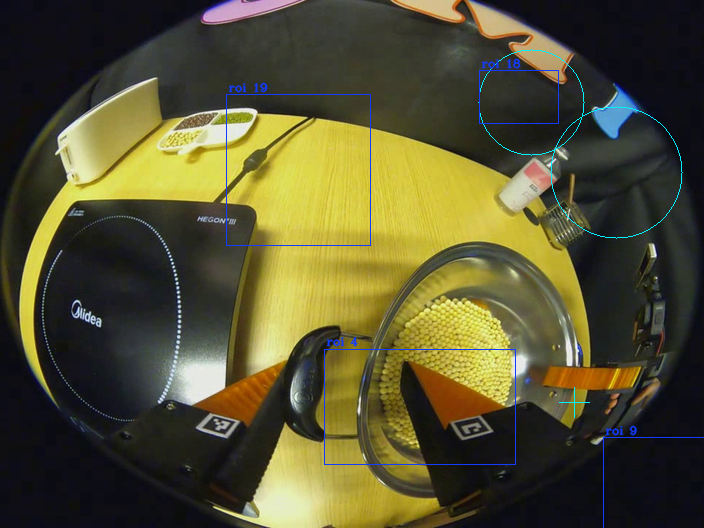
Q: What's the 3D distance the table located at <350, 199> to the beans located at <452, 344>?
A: 8.2 in
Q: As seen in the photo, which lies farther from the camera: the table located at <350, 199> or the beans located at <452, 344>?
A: the table
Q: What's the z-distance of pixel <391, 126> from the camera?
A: 14.9 in
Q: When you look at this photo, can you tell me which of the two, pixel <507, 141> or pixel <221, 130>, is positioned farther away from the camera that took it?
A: pixel <507, 141>
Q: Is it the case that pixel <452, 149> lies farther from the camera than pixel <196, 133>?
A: yes
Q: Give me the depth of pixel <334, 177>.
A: 11.1 in
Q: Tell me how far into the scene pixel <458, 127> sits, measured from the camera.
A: 14.0 in
